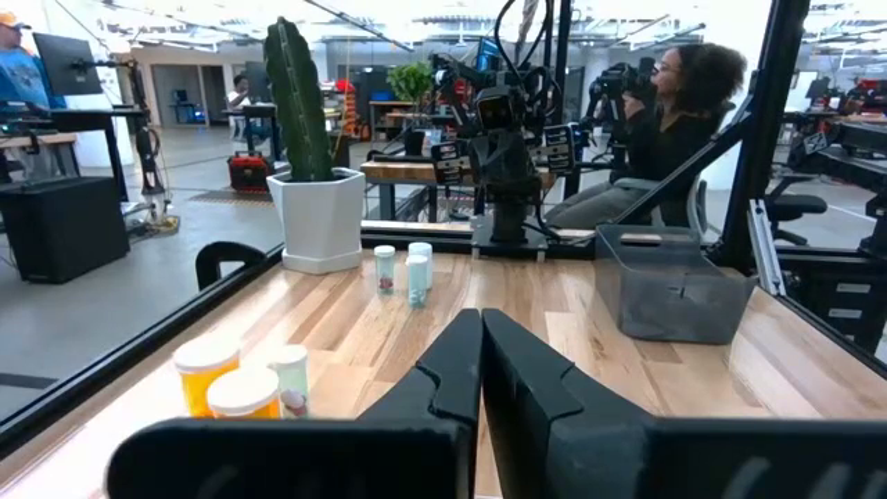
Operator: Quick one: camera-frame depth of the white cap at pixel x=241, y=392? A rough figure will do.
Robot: It's roughly 30 centimeters from the lens.
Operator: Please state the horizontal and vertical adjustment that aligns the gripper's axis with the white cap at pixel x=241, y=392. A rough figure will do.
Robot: It's 15 centimeters left and 13 centimeters down in the gripper's frame.
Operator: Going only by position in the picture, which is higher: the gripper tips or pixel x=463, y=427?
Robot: The gripper tips are higher in the picture.
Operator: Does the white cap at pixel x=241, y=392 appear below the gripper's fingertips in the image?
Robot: Yes.
